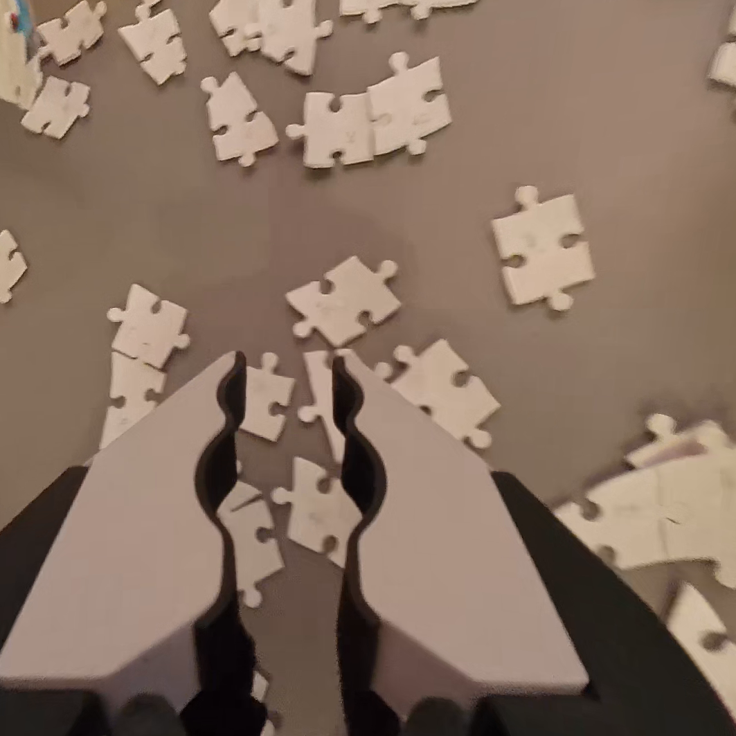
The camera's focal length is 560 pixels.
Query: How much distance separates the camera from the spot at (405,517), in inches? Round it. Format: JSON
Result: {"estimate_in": 3}
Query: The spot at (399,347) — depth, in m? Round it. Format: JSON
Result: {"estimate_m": 0.19}
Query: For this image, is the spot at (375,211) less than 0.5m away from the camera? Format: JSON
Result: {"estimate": true}
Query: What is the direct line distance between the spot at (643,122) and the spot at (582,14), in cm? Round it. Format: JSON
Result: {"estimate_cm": 5}
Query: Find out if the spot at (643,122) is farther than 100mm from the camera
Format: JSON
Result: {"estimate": true}
